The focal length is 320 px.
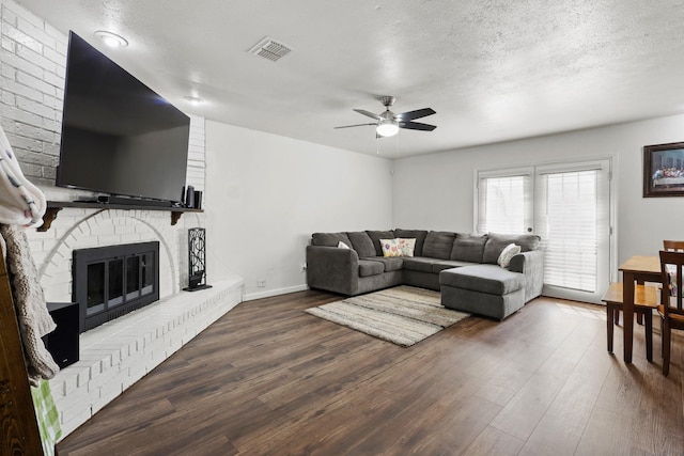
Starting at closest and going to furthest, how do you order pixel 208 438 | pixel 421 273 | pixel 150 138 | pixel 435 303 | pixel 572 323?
pixel 208 438 < pixel 150 138 < pixel 572 323 < pixel 435 303 < pixel 421 273

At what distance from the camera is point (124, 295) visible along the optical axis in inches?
110

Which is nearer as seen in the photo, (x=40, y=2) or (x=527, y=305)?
(x=40, y=2)

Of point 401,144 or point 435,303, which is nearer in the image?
point 435,303

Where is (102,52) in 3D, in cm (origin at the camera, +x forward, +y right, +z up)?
(230, -171, 125)

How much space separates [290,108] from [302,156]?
1566 millimetres

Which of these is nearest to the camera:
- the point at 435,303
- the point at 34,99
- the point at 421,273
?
the point at 34,99

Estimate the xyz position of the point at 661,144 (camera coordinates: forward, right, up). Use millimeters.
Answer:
(3967, 3919, 1024)

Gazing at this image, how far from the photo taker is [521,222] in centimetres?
517

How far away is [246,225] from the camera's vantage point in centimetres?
459

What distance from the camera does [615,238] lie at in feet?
14.1

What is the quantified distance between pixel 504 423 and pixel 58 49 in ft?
12.3

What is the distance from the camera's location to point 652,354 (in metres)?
2.66

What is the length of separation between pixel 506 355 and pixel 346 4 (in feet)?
9.54

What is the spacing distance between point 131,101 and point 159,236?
4.65 feet

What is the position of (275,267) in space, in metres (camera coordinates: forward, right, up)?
(4.91, -1.02, -0.60)

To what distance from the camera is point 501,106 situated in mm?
3615

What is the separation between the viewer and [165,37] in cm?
226

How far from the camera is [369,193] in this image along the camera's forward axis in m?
6.48

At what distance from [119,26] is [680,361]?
4847 millimetres

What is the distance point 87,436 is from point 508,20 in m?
3.44

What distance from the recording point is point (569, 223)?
468 cm

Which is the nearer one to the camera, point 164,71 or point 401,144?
point 164,71
